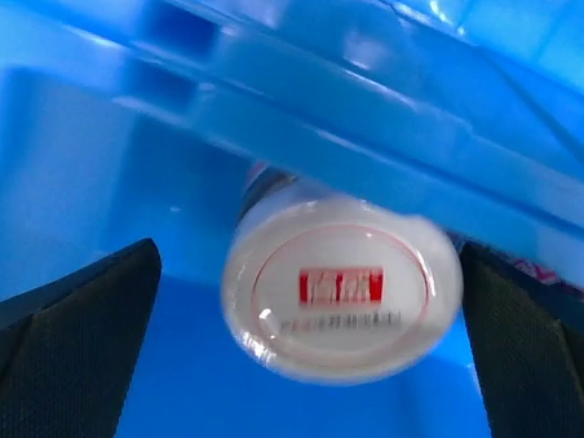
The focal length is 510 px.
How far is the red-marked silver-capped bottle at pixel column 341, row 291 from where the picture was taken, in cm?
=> 12.3 centimeters
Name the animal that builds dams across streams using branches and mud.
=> Beavers build dams across streams using branches and mud.
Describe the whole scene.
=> A container with a round, pale cap bearing a red label sits in a bright blue plastic area. A raised blue edge runs diagonally across the upper part of the view, and dark gripper fingers reach in from both sides. The image is somewhat blurry.
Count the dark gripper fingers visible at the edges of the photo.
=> There are two dark gripper fingers.
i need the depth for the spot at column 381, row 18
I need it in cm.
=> 14.9 centimeters
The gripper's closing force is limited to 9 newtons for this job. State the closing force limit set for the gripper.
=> 9 newtons
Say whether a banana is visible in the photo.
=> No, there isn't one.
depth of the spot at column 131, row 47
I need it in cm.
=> 8.3 centimeters
